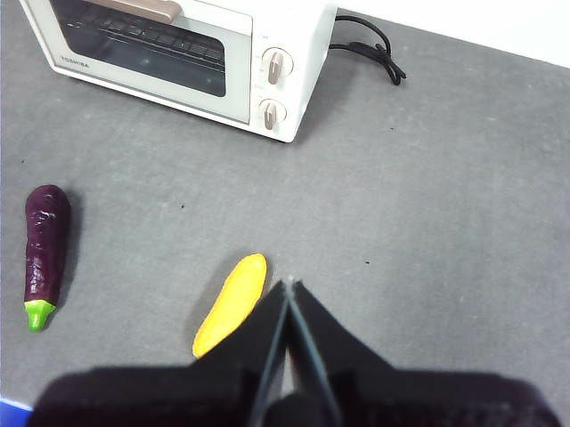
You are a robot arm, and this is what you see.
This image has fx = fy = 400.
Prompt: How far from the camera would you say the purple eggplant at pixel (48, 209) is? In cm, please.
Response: 44.6 centimetres.

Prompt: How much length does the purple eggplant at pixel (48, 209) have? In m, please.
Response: 0.150 metres.

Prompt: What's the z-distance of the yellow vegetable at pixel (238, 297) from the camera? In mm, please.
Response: 422 millimetres.

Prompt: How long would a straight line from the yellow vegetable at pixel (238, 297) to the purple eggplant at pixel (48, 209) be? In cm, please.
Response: 23.3 centimetres.

